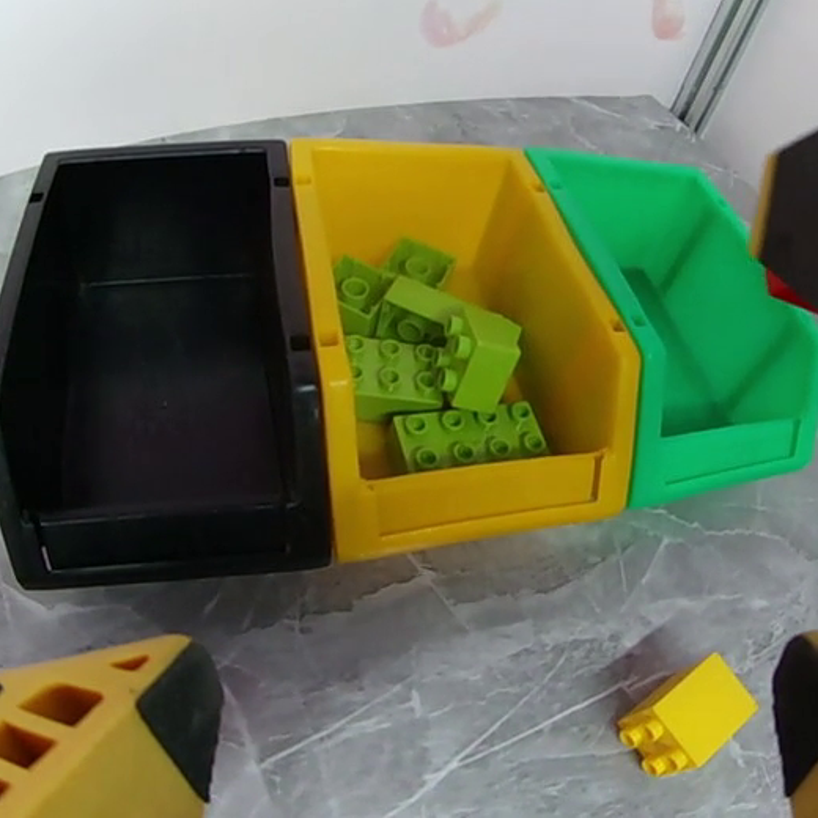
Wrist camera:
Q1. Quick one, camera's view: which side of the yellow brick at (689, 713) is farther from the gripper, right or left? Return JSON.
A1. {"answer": "right"}

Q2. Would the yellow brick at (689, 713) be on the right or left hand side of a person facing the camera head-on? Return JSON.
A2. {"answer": "left"}

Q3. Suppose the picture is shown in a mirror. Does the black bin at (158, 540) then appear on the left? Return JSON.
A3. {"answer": "no"}

